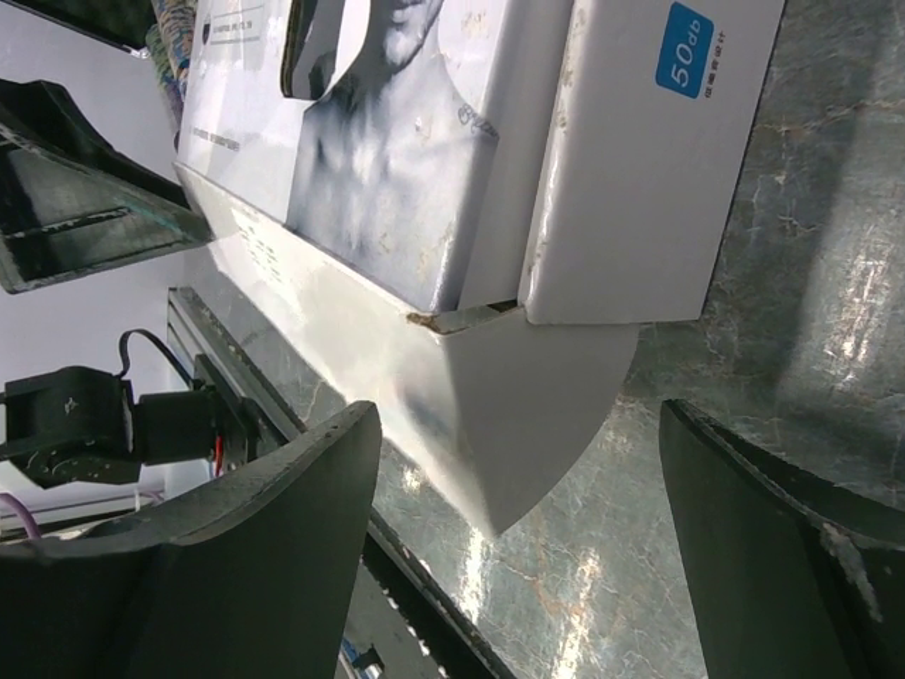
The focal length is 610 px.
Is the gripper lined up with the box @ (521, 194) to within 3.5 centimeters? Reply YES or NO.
NO.

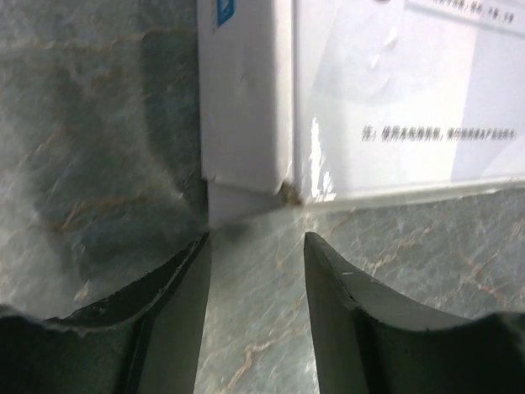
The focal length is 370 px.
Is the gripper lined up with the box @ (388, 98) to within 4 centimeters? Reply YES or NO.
NO.

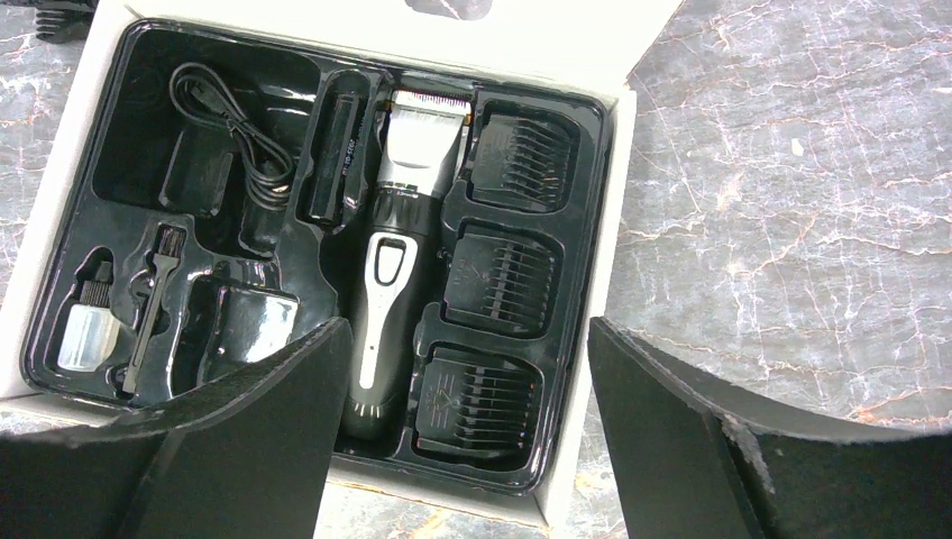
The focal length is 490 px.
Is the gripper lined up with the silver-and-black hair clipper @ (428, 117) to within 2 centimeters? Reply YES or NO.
NO.

